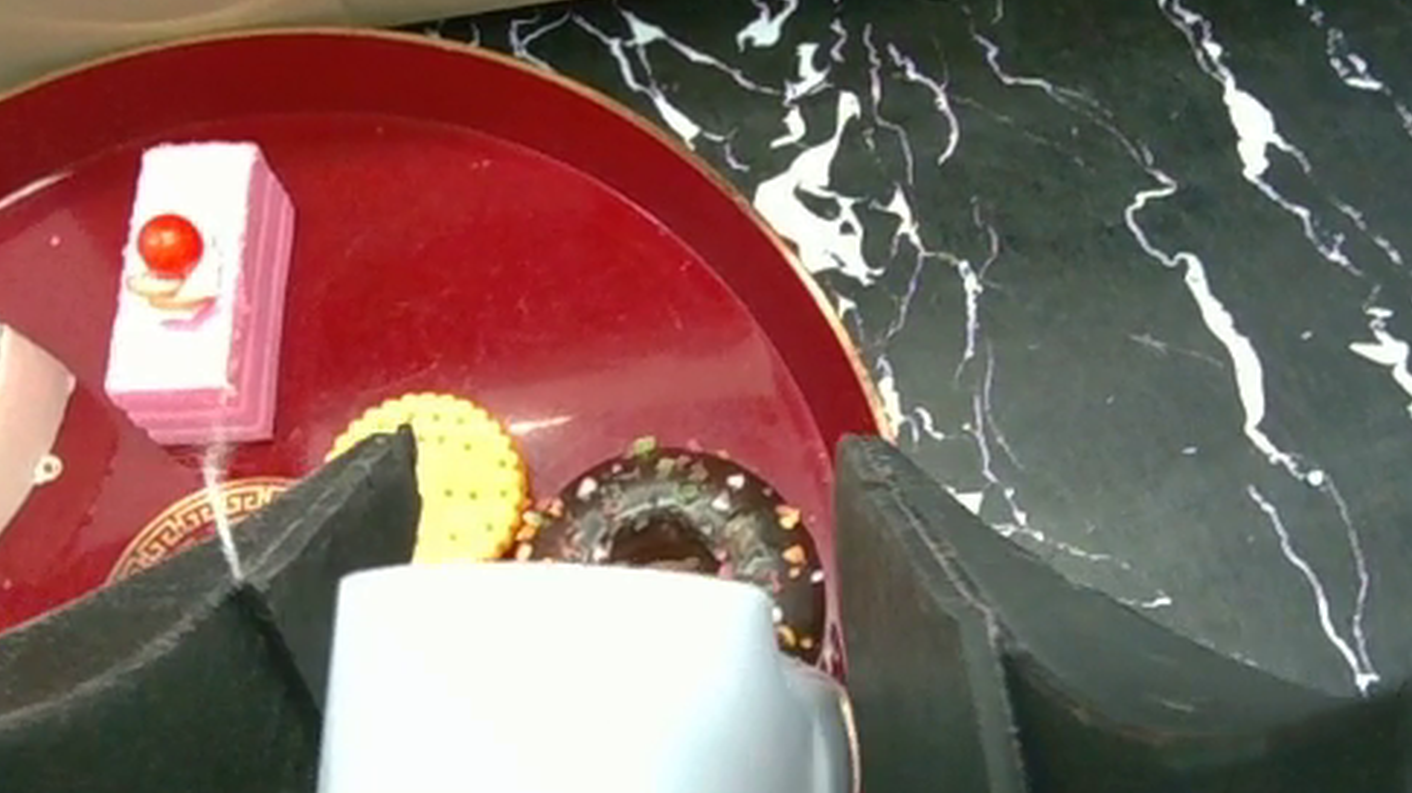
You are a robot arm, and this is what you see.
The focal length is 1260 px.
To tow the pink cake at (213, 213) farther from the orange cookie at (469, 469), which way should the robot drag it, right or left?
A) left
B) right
A)
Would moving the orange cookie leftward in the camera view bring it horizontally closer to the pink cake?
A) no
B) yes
B)
